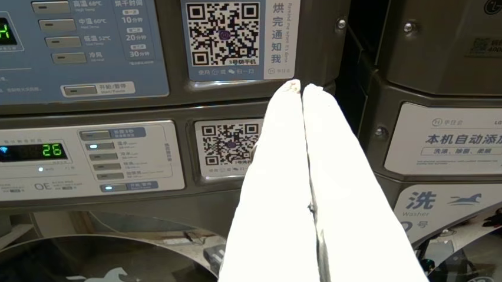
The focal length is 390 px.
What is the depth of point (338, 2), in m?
0.348
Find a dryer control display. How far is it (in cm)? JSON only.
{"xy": [23, 163], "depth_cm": 40.9}
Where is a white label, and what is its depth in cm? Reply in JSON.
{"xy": [450, 142], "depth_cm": 44.4}
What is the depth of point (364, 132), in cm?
48.5
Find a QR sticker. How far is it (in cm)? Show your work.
Pixel: (225, 21)
Opposite edges: (188, 34), (260, 34)
Span in pixels = 260 - 188 = 72 px
Real span: about 6.3 cm
Distance = focal length * real span / span in pixels = 390 * 6.3 / 72 = 34.1 cm
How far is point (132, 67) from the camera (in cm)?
34.2
